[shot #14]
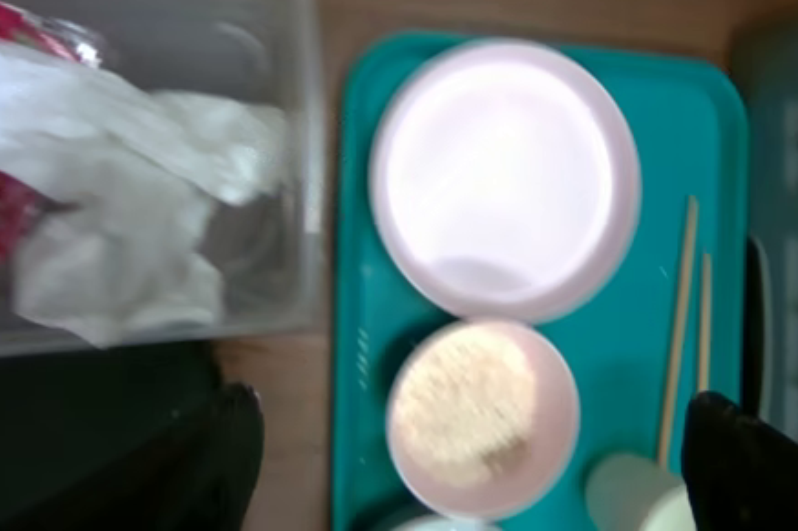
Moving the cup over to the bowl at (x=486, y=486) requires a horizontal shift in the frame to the left.
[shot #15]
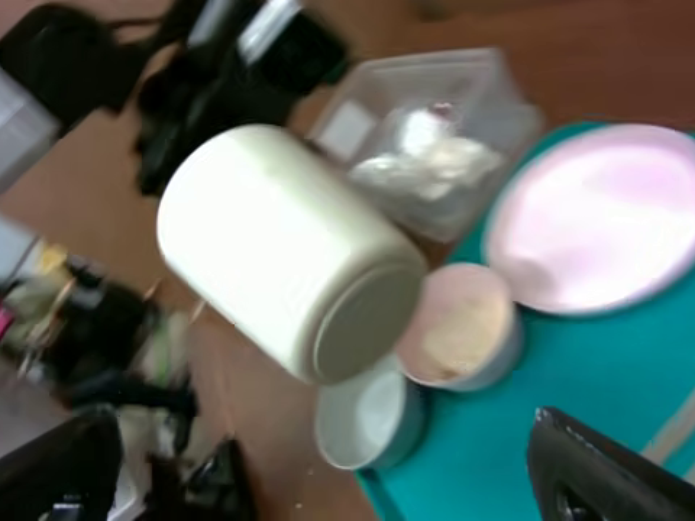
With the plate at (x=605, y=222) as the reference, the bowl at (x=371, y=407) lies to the left in the picture.
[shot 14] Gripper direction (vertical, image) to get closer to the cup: down.
